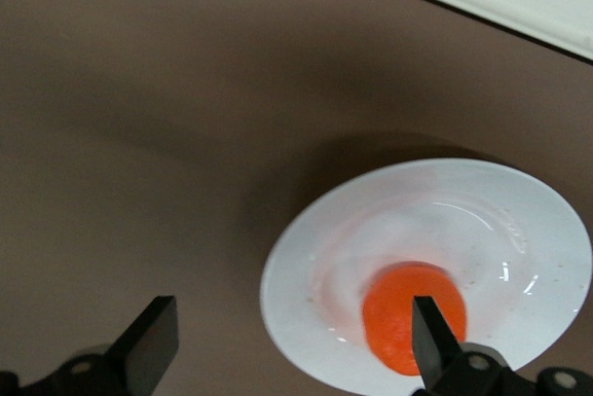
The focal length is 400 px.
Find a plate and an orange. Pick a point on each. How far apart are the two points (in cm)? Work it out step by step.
Plate: pixel (523, 211), depth ≈ 25.7 cm
Orange: pixel (395, 314), depth ≈ 27.1 cm
Difference in the image plane ≈ 10.8 cm
Depth difference = 27.1 - 25.7 = 1.4 cm
Distance = √(difference in the image plane² + depth difference²) = √(10.8² + 1.4²) = 10.9 cm
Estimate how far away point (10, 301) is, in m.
0.314
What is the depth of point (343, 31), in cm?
22.4
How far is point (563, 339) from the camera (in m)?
0.355
